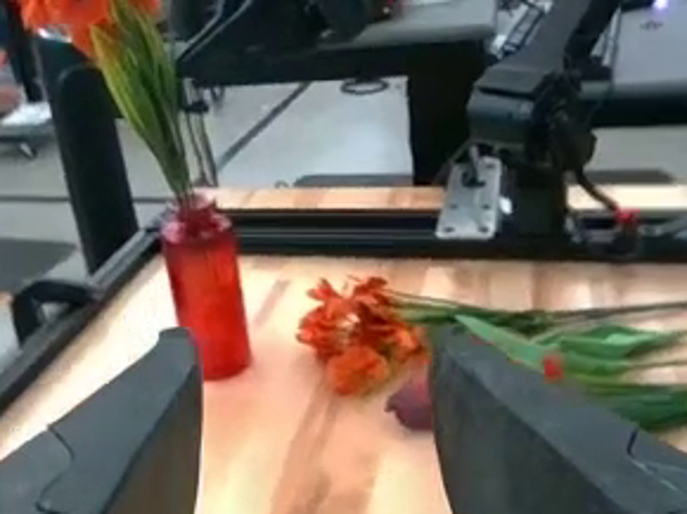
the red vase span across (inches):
1.9
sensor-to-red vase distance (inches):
20.9
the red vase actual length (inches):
5.1
